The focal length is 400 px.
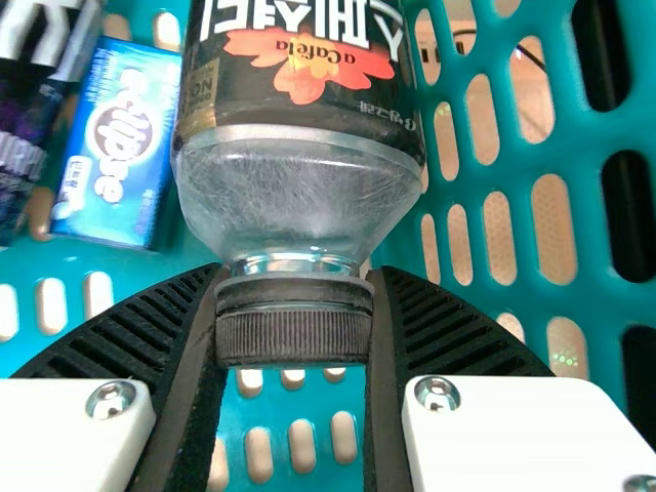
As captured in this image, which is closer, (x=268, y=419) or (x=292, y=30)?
(x=292, y=30)

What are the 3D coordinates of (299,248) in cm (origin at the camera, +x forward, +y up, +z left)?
(10.1, -0.2, 0.7)

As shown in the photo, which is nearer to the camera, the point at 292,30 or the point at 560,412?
the point at 560,412

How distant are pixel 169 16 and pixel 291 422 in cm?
18.1

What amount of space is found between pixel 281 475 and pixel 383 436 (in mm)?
119

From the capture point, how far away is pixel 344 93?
0.299 feet

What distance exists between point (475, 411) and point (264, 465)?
0.129m

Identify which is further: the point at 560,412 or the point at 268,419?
the point at 268,419

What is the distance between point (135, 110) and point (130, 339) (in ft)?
0.310

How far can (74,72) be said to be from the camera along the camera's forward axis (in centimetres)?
13.7

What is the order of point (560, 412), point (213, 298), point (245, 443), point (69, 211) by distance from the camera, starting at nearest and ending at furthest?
point (560, 412)
point (213, 298)
point (69, 211)
point (245, 443)

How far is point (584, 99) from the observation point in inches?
3.24

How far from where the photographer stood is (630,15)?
7.0cm

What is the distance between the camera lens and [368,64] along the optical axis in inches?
3.76

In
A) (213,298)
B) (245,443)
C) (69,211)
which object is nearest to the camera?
(213,298)

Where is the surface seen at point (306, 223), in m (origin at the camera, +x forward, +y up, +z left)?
(0.098, 0.004, 0.005)

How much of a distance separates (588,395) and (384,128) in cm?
6.6

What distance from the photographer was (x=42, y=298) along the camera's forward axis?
15.8cm

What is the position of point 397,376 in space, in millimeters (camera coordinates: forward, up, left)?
(79, -27, -14)

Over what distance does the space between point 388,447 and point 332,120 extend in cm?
6.6

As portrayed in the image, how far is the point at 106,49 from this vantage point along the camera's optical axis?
0.145 meters

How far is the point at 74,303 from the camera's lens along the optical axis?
160 millimetres

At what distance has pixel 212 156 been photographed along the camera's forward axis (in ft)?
0.294
